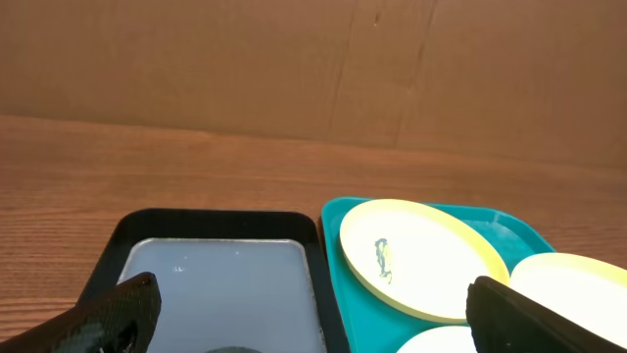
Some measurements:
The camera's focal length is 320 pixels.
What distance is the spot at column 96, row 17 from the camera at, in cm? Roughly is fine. about 48 cm
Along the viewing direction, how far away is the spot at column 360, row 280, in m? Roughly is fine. about 0.32 m
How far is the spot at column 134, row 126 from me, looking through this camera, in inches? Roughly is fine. about 22 in
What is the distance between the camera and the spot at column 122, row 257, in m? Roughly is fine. about 0.29 m
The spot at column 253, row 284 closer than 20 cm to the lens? no
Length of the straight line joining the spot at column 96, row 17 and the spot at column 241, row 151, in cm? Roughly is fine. about 29 cm
